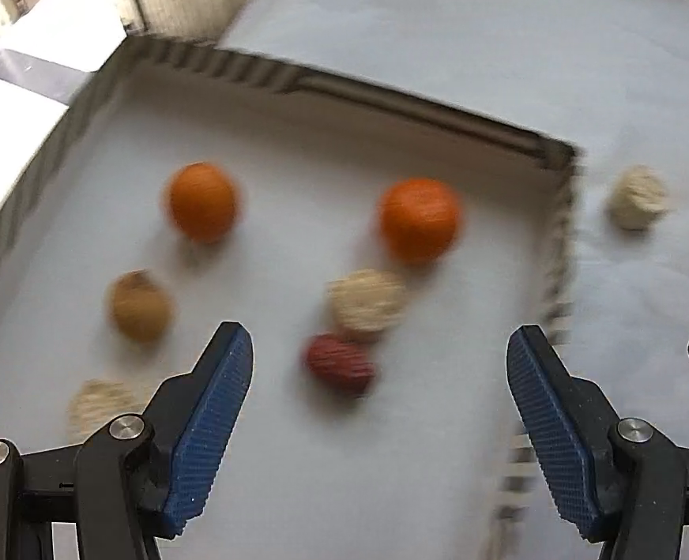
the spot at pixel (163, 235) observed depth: 20.1 cm.
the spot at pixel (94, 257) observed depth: 19.7 cm.
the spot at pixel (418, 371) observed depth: 18.2 cm.
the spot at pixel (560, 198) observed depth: 18.9 cm.
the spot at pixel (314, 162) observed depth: 21.3 cm.
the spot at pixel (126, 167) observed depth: 21.2 cm.
